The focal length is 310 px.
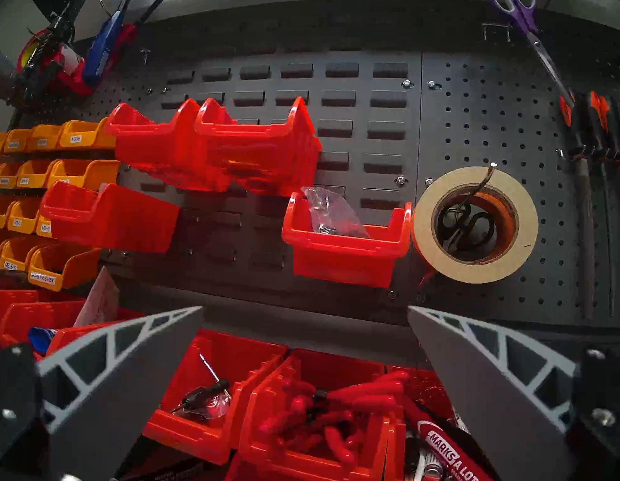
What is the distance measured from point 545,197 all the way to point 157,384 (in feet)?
1.506

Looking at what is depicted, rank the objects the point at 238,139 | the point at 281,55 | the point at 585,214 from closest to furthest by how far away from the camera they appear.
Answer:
the point at 238,139
the point at 585,214
the point at 281,55

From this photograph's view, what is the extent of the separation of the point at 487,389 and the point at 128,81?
27.97 inches

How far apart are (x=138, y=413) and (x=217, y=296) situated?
407 mm

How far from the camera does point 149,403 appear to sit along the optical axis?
0.253ft

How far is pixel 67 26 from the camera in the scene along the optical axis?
1.538 feet

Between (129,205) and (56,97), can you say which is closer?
(129,205)

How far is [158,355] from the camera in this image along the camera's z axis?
8.0cm

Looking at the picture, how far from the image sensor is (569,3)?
0.484 m

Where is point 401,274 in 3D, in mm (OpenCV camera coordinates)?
(117, 44, 388)

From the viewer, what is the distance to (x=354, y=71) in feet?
1.448

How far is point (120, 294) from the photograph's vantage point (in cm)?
47.9

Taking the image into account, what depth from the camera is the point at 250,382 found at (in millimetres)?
246

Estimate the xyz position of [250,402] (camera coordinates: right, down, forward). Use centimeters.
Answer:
(-4.5, 12.2, 22.3)

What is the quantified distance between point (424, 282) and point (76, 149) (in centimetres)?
57.3

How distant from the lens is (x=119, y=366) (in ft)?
0.213

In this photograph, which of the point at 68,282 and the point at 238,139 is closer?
the point at 238,139
